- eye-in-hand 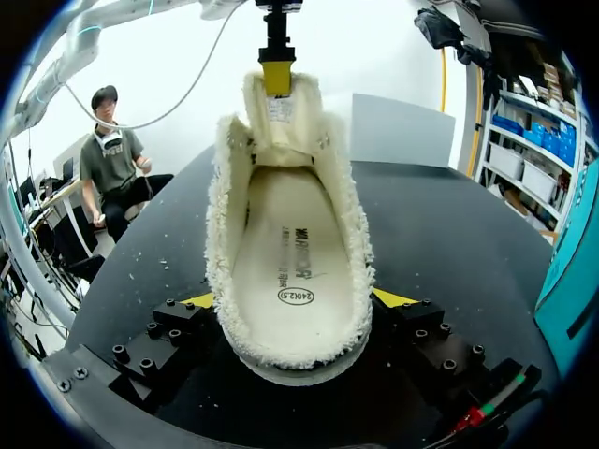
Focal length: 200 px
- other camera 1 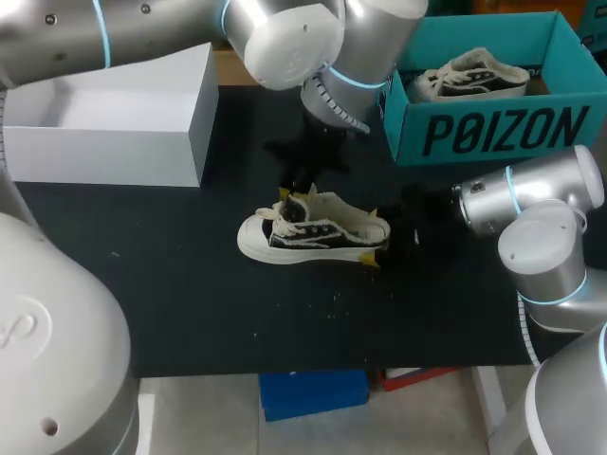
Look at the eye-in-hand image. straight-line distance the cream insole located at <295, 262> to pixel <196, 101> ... 1605 millimeters
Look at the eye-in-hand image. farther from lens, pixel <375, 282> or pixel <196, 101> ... pixel <196, 101>
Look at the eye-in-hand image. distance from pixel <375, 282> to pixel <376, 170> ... 262 millimeters
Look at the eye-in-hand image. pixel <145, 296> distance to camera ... 109 millimeters
